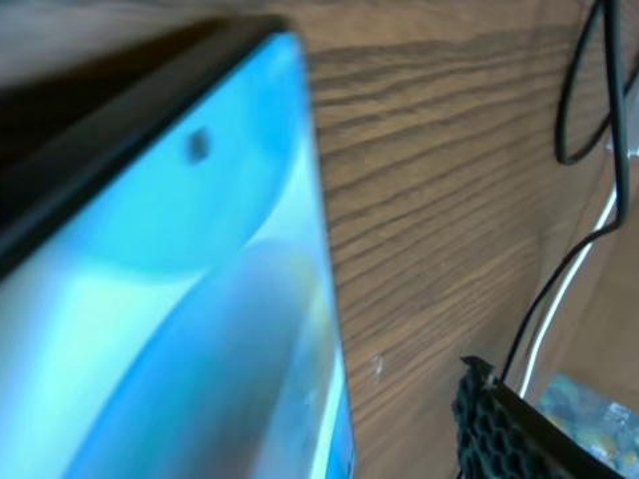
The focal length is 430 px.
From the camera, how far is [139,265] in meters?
0.058

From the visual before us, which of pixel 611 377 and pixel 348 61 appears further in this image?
pixel 611 377

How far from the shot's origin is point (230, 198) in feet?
0.224

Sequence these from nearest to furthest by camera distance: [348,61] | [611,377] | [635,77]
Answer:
1. [348,61]
2. [635,77]
3. [611,377]

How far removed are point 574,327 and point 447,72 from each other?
784 millimetres

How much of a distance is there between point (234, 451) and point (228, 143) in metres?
0.065

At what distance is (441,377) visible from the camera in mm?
236

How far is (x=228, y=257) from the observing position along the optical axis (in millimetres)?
72

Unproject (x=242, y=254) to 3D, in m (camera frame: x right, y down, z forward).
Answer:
(-0.013, 0.003, 0.075)

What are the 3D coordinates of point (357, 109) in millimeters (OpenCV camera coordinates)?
(9, -30, 101)

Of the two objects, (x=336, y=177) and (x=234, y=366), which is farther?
(x=336, y=177)

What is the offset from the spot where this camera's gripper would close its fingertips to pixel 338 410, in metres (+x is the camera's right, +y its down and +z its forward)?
(0.006, 0.020, 0.041)

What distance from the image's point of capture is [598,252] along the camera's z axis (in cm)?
60.6

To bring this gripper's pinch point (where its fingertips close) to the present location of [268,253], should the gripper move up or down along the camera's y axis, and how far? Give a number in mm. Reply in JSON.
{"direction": "up", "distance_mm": 31}

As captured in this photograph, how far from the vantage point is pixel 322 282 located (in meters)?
0.103

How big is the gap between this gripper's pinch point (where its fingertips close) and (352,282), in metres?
0.040

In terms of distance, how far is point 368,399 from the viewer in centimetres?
17.1

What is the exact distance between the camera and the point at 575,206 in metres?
0.346

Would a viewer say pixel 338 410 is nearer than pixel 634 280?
Yes

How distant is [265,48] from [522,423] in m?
0.072

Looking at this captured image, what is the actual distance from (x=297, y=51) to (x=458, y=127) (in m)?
0.080

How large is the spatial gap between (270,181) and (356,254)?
5.5 cm

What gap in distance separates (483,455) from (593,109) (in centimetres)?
27.2

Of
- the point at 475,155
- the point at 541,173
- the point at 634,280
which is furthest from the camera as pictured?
the point at 634,280

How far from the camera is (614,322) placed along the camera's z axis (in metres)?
0.763

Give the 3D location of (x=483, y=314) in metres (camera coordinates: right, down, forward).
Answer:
(0.098, 0.045, 0.256)

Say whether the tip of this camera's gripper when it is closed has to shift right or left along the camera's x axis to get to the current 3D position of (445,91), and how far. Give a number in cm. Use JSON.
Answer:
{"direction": "right", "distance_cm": 3.7}
